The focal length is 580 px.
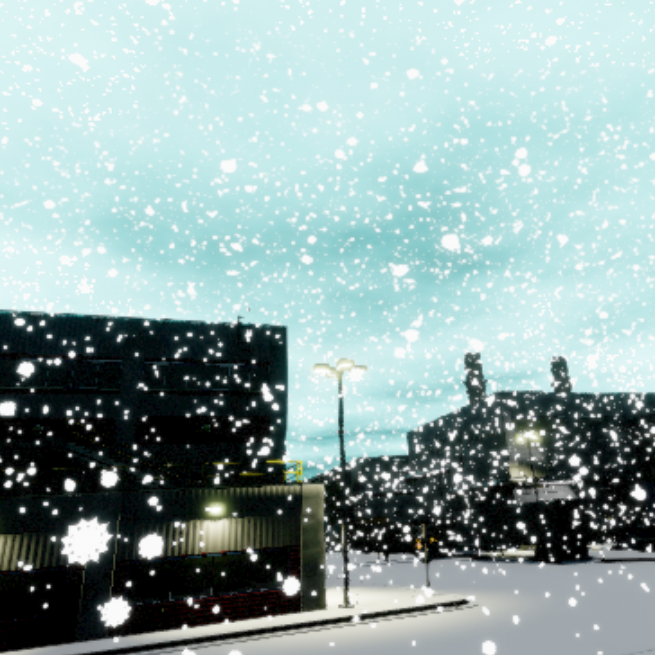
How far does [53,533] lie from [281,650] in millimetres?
10414

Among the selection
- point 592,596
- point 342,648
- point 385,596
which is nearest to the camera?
point 342,648

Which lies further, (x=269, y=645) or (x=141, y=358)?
(x=141, y=358)

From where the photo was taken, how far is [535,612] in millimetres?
19799

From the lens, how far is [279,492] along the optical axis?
1017 inches

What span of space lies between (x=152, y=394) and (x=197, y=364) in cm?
287

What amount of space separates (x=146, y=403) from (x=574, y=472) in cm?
4360

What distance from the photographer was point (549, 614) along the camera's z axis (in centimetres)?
1913

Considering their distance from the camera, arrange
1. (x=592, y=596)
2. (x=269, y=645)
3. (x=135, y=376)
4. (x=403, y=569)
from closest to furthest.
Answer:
(x=269, y=645), (x=592, y=596), (x=135, y=376), (x=403, y=569)

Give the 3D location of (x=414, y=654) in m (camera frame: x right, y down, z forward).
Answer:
(2.40, 8.48, 15.45)

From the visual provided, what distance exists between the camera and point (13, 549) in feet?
75.6

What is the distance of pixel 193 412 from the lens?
33.9m

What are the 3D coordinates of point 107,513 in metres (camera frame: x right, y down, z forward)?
(-8.10, 6.99, 23.87)

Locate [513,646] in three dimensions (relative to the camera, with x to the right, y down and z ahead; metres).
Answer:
(4.91, 8.24, 14.93)

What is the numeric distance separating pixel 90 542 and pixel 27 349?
34.0 meters

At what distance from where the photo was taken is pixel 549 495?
182 ft

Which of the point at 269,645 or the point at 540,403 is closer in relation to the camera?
the point at 269,645

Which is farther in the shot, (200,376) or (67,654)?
(200,376)

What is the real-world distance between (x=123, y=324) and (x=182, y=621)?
1687cm

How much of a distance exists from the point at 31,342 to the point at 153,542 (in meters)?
32.8

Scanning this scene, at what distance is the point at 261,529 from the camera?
25191mm

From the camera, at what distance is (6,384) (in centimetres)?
3232

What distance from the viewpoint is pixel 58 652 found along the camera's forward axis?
2039 cm
